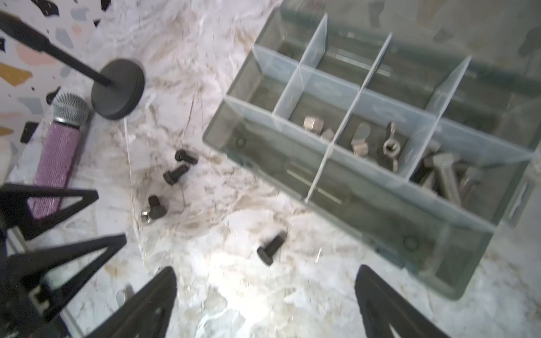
- Which of the gripper's sides, right or left, faces the black screw seen at (x=172, y=176) from the wrist camera's view? Answer in JSON.
- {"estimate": "left"}
- If you had to point to where the black microphone stand seen at (x=119, y=82) isn't, would you point right or left of centre? Answer in JSON.
- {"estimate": "right"}
- Would pulling the black screw seen at (x=172, y=176) to the right bring it closer to the centre of the photo? Answer in JSON.
- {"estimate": "yes"}
